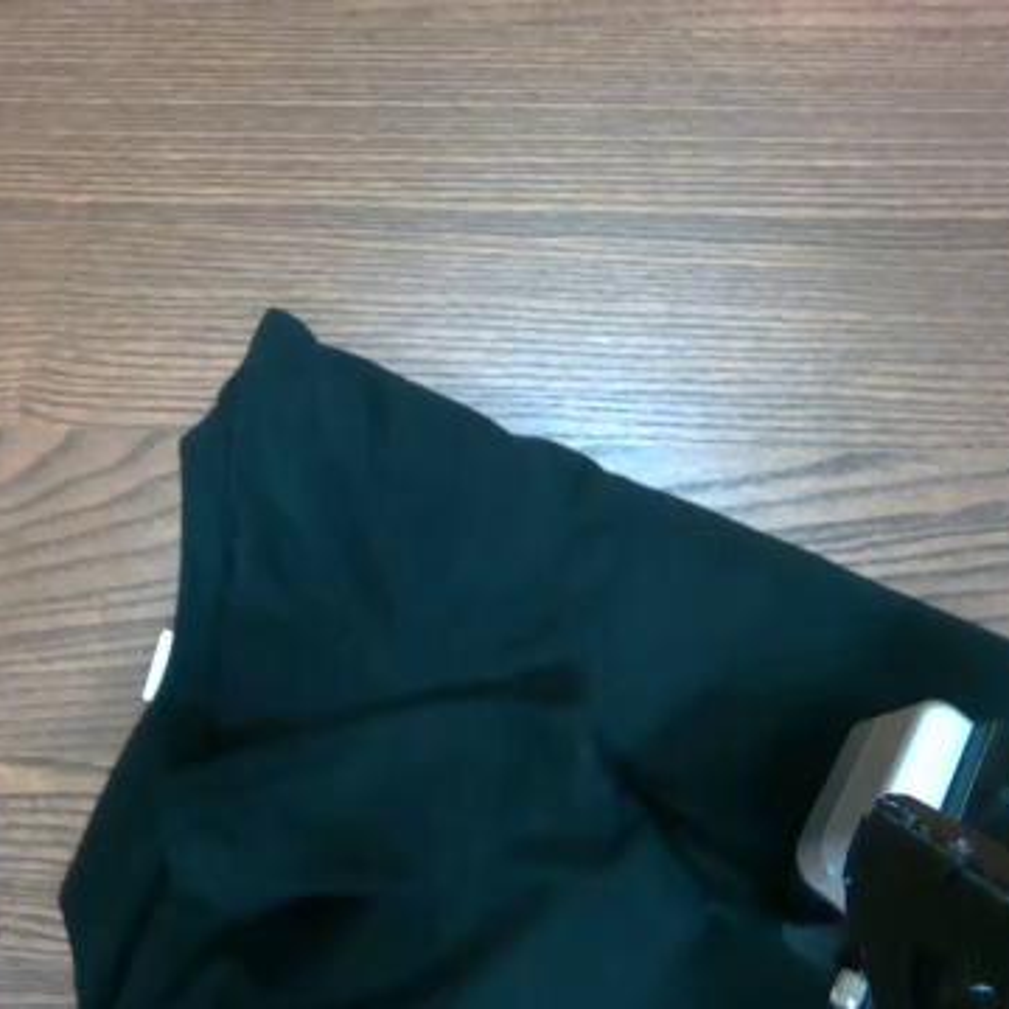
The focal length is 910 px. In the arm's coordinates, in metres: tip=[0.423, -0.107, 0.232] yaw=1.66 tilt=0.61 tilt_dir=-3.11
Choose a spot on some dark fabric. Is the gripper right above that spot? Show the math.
Dark fabric: pixel (519, 685)
Spot straight below the gripper: (397, 703)
Error right in the image ≈ 0.044 m
Error up in the image ≈ 0.007 m
Image right, in the arm's axes = (cos(yaw), sin(yaw)) = (cos(1.66), sin(1.66)) = (-0.089, 0.996)
Image up, in the arm's axes = (-sin(yaw), cos(yaw)) = (-0.996, -0.089)
Move = error right × image right + error up × image up = 0.044 × (-0.089, 0.996) + 0.007 × (-0.996, -0.089) = (-0.011, 0.043) m
New position = tip + move = (0.423, -0.107) + (-0.011, 0.043) = (0.412, -0.064) m
Distance to move = √((-0.011)² + 0.043²) = 0.044 m
Lined up (within 0.02 m)? 0.044 ≥ 0.02, so no
